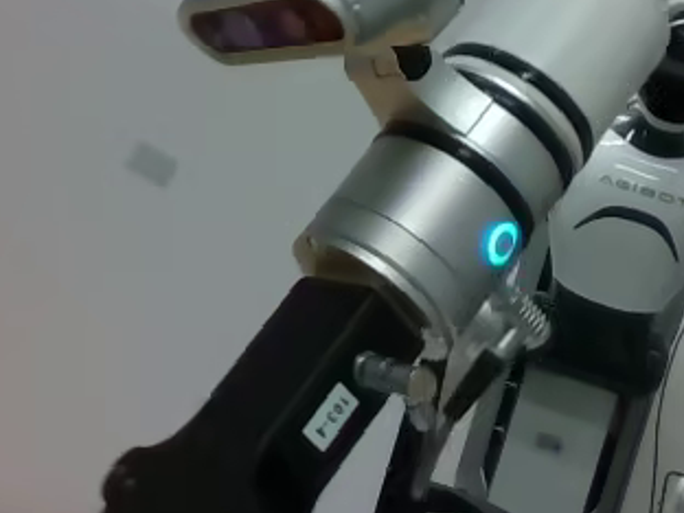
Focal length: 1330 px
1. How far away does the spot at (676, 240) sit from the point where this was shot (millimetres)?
about 2379 mm
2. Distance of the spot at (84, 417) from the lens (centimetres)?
about 86.7 cm
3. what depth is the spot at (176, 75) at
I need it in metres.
about 0.846 m
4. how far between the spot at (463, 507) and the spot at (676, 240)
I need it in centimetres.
about 93.5 cm
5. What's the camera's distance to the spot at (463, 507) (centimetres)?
about 162.4 cm
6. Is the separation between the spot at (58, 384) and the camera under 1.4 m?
yes
